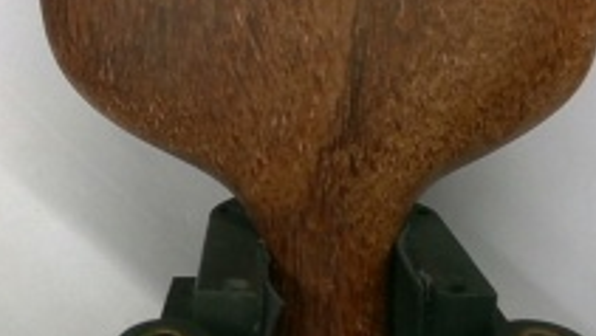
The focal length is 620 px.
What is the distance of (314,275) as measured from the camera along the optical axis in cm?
6.9

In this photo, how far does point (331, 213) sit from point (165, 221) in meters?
0.053

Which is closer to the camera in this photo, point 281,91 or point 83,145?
point 281,91

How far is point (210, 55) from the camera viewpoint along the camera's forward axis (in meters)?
0.068

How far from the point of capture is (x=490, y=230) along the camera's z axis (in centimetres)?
11.4

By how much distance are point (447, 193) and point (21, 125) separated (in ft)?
0.266

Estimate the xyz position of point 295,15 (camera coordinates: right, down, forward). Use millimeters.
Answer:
(0, -16, 65)

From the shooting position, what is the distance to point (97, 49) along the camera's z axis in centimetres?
6.9

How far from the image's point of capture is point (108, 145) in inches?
4.51

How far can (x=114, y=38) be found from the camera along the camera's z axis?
0.225 feet

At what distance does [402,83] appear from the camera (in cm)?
6.5

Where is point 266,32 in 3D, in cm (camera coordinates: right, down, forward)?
(-0.3, -1.4, 6.6)

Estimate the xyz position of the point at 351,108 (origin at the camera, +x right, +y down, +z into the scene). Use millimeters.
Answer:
(6, -6, 65)

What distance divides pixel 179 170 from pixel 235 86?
0.050 m

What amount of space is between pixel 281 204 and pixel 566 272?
2.72 inches

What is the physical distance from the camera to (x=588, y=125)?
119 millimetres

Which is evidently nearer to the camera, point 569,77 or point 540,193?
point 569,77

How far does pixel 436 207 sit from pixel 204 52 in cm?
6.2

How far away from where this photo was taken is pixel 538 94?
68 millimetres

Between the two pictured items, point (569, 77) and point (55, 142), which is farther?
point (55, 142)

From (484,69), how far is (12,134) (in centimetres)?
8.8
